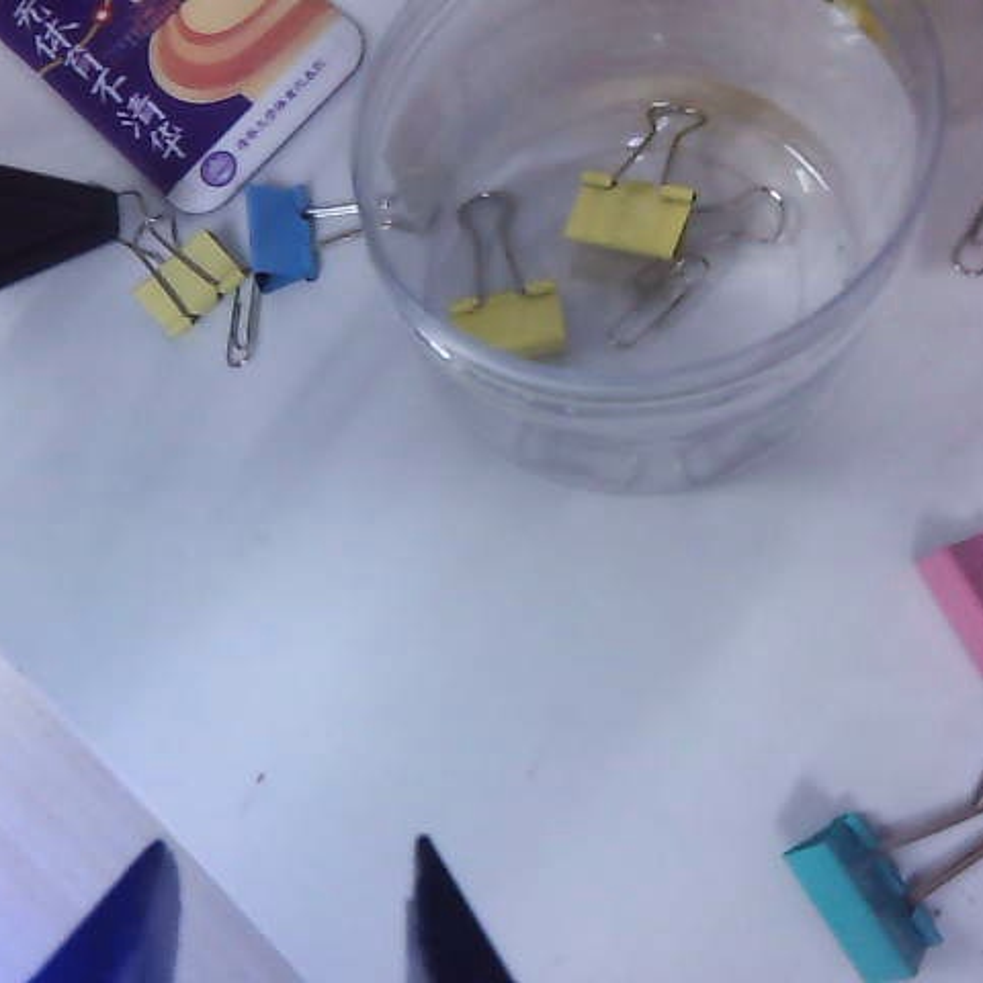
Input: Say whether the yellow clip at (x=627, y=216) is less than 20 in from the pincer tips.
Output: Yep
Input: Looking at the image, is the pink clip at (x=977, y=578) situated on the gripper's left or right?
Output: Right
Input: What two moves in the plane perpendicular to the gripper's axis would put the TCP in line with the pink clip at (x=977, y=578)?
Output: 0.120 m to the right, 0.027 m down
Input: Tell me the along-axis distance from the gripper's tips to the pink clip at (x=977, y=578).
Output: 0.084 m
